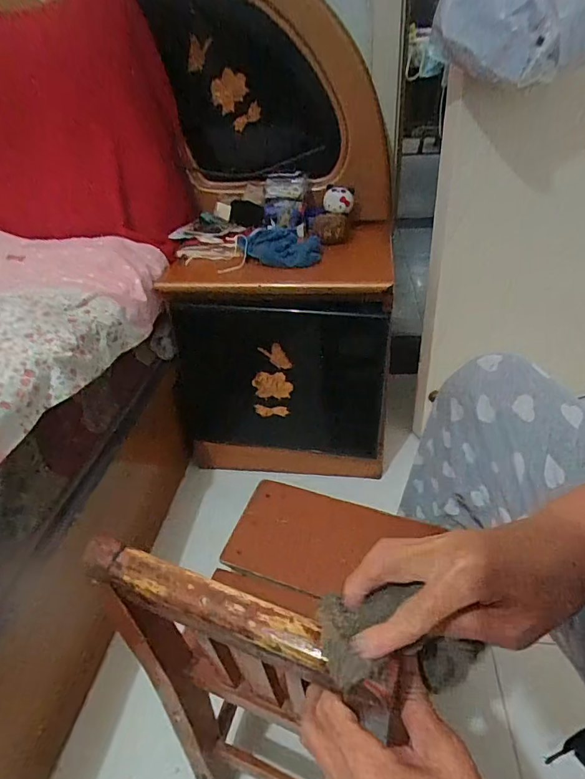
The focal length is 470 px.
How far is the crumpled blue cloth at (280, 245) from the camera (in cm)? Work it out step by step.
Opposite edges: (238, 241), (322, 253)
Real size ≈ 16.5 cm
Size in pixels = √((322 - 238)² + (253 - 241)²) = 85 px
Depth = focal length · real size / size in pixels = 470 · 16.5 / 85 = 91.2 cm
